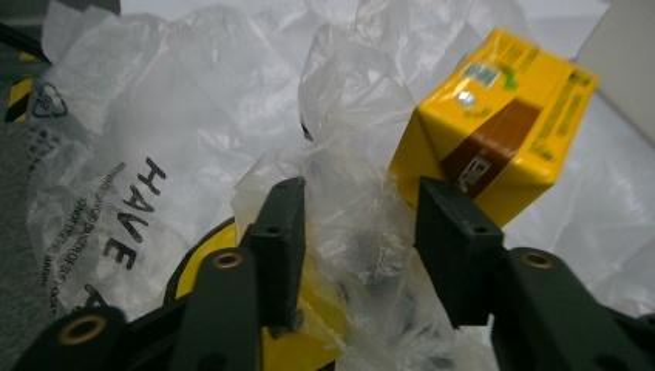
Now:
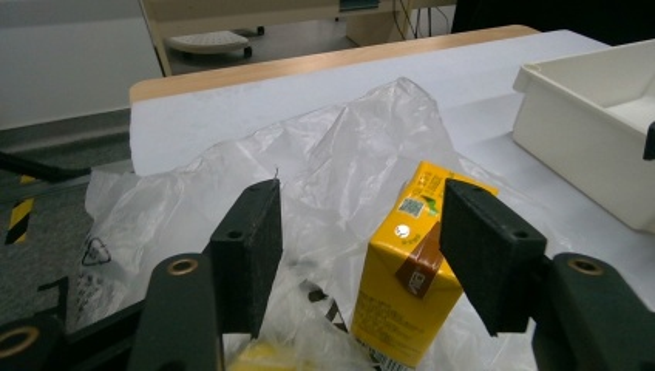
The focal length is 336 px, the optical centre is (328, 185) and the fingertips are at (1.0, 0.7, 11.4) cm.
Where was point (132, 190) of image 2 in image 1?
[96, 30]
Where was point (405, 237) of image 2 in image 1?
[470, 108]
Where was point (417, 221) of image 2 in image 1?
[488, 92]
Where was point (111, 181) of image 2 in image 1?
[73, 18]
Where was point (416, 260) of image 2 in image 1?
[481, 141]
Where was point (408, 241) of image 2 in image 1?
[474, 114]
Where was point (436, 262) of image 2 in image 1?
[512, 146]
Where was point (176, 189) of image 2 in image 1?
[156, 35]
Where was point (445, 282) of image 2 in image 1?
[520, 176]
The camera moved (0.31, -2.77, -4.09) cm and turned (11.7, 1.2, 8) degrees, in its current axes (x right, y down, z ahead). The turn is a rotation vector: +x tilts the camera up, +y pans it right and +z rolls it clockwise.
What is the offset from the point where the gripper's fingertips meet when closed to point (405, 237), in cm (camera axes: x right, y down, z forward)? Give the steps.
In image 1: (470, 108)
Lens distortion: small
With the camera's turn undone = (470, 108) rotated by (-11.7, -1.2, -8) degrees = (451, 160)
Parallax in y = 160 - 237 = -77 px
Pixels from centre = 160 - 185 = -25 px
Depth = (focal length × move down - pixels from centre × move ahead) / parallax = (336 × (-2.77) - (-25) × (-4.09)) / (-77) = (-930.72 - 102.25) / (-77) = -1032.97 / (-77) = 13.4 cm
Right of the camera = (x - centre x) × depth / focal length = (405 - 328) × 13.4 / 336 = 3.1 cm
Down from the camera = (y - centre y) × depth / focal length = (237 - 185) × 13.4 / 336 = 2.1 cm
Offset = (right, down, depth) - fingertips = (3.1, 2.1, 13.4) - (1.0, 0.7, 11.4) = (2.1, 1.4, 2.0) cm
Between the fingers? no
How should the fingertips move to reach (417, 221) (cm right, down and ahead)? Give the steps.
In image 1: (488, 92)
Lens distortion: small
With the camera's turn undone = (488, 92) rotated by (-11.7, -1.2, -8) degrees = (464, 144)
Parallax in y = 144 - 221 = -77 px
Pixels from centre = 144 - 185 = -41 px
Depth = (focal length × move down - pixels from centre × move ahead) / parallax = (336 × (-2.77) - (-41) × (-4.09)) / (-77) = (-930.72 - 167.69) / (-77) = -1098.41 / (-77) = 14.3 cm
Right of the camera = (x - centre x) × depth / focal length = (417 - 328) × 14.3 / 336 = 3.8 cm
Down from the camera = (y - centre y) × depth / focal length = (221 - 185) × 14.3 / 336 = 1.5 cm
Offset = (right, down, depth) - fingertips = (3.8, 1.5, 14.3) - (1.0, 0.7, 11.4) = (2.8, 0.8, 2.9) cm
Between the fingers? no
